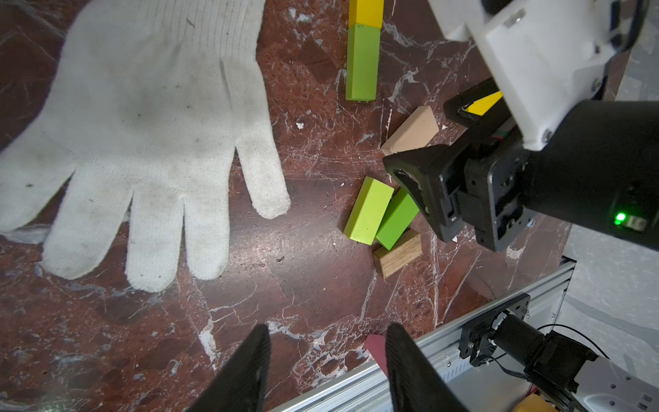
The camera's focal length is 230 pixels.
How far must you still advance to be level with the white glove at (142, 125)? Roughly 0.083 meters ahead of the tips.
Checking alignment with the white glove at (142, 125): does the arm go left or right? Left, I think.
